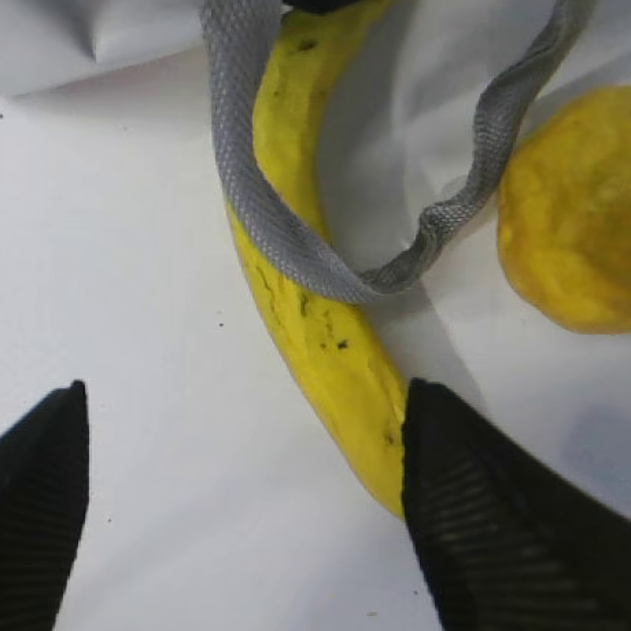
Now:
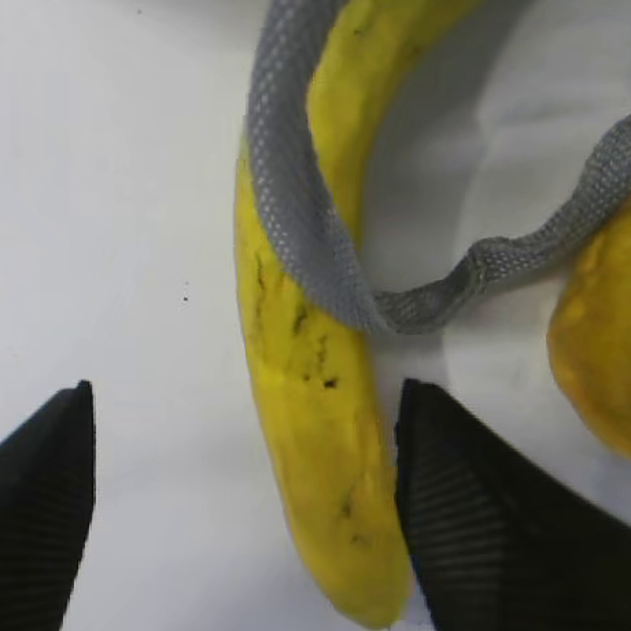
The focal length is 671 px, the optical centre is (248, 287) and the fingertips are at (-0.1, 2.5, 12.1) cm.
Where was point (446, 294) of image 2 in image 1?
[413, 256]
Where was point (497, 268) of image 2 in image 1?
[444, 225]
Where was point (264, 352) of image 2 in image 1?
[287, 336]
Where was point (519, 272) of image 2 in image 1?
[461, 222]
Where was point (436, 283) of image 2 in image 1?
[405, 252]
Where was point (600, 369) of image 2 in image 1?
[533, 269]
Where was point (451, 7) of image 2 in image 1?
[340, 55]
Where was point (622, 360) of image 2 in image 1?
[541, 256]
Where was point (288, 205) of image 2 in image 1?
[270, 231]
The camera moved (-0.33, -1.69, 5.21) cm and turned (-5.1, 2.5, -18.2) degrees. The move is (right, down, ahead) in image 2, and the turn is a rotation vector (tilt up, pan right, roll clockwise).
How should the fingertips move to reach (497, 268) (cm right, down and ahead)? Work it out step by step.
In image 1: (444, 225)
Lens distortion: small
Without the rotation = (444, 225) rotated by (5.1, -2.5, 18.2) degrees = (433, 226)
Parallax in x = 433 - 497 = -64 px
Pixels from centre = 433 - 248 = 185 px
Depth = (focal length · move right - pixels from centre · move ahead) / parallax = (671 · (-0.33) - 185 · 5.21) / (-64) = (-221.43 - 963.85) / (-64) = -1185.28 / (-64) = 18.5 cm
Right of the camera = (x - centre x) · depth / focal length = (497 - 248) · 18.5 / 671 = 6.9 cm
Down from the camera = (y - centre y) · depth / focal length = (268 - 287) · 18.5 / 671 = -0.5 cm
From the fingertips = (right, down, depth) - fingertips = (6.9, -0.5, 18.5) - (-0.1, 2.5, 12.1) = (7.0, -3.0, 6.4) cm
Would the fingertips close on that exact spot? no
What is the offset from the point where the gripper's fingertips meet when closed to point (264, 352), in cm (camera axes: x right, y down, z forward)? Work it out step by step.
In image 1: (287, 336)
Lens distortion: small
Without the rotation = (287, 336) rotated by (5.1, -2.5, 18.2) degrees = (250, 282)
Parallax in y = 282 - 352 = -70 px
Pixels from centre = 282 - 287 = -5 px
Depth = (focal length · move down - pixels from centre · move ahead) / parallax = (671 · (-1.69) - (-5) · 5.21) / (-70) = (-1133.99 - (-26.05)) / (-70) = -1107.94 / (-70) = 15.8 cm
Right of the camera = (x - centre x) · depth / focal length = (264 - 248) · 15.8 / 671 = 0.4 cm
Down from the camera = (y - centre y) · depth / focal length = (352 - 287) · 15.8 / 671 = 1.5 cm
From the fingertips = (right, down, depth) - fingertips = (0.4, 1.5, 15.8) - (-0.1, 2.5, 12.1) = (0.5, -1.0, 3.7) cm
Would the fingertips close on that exact spot? no
